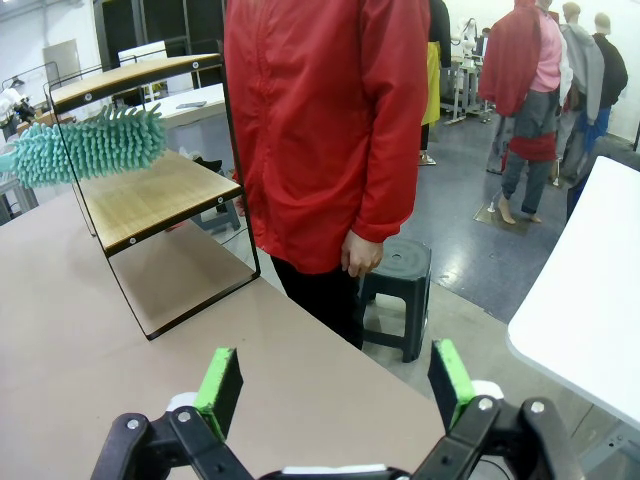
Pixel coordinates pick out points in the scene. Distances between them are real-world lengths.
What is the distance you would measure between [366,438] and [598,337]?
38.3 cm

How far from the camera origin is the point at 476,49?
3631 mm

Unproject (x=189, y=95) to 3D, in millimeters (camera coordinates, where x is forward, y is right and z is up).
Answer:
(2060, -844, 991)

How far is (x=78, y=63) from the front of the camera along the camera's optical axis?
3.991 meters

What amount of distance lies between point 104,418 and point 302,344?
283mm

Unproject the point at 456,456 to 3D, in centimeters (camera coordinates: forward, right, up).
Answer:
(7.3, 3.3, -5.0)

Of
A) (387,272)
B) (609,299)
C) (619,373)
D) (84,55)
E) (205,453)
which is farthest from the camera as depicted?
(84,55)

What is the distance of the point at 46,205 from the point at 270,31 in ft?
2.854

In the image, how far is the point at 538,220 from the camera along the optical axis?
7.304ft

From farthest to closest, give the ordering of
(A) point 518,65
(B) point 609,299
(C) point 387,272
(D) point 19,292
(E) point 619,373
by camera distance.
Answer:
1. (A) point 518,65
2. (C) point 387,272
3. (D) point 19,292
4. (B) point 609,299
5. (E) point 619,373

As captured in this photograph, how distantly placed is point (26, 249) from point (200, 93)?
5.495ft

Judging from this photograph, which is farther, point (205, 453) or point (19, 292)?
point (19, 292)

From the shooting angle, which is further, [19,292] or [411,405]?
[19,292]

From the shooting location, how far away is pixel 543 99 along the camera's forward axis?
1.734 metres

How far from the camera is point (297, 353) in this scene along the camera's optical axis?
45.3 cm

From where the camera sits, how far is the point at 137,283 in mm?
578

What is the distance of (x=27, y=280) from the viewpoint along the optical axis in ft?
1.923

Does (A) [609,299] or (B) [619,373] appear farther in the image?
(A) [609,299]

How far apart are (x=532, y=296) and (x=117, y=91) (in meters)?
0.635

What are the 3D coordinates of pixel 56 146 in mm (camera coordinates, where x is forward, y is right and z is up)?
(450, -424, 166)

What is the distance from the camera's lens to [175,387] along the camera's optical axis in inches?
15.97

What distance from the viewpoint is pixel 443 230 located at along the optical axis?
7.157ft

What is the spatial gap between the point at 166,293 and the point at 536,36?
2.234 metres
